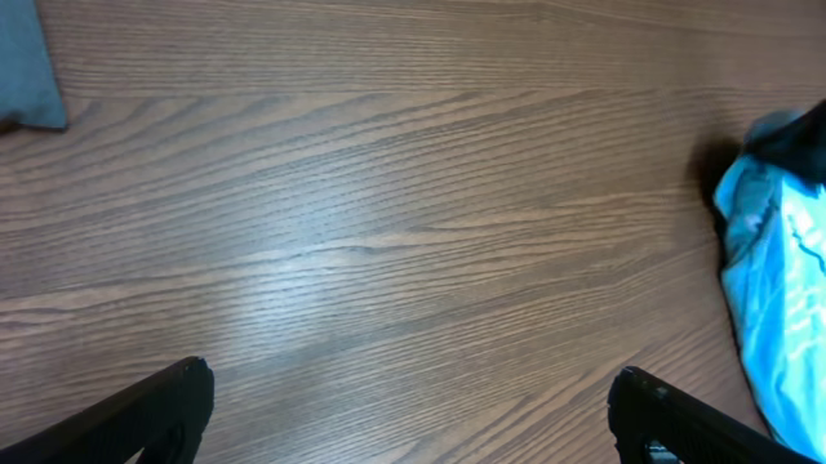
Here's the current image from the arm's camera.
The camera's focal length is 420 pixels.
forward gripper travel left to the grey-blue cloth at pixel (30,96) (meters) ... 0.176
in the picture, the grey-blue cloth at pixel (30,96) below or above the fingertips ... above
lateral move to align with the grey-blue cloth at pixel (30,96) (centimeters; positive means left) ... +21.9
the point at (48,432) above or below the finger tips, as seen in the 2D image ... below
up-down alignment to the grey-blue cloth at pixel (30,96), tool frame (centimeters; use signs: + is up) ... +3.8
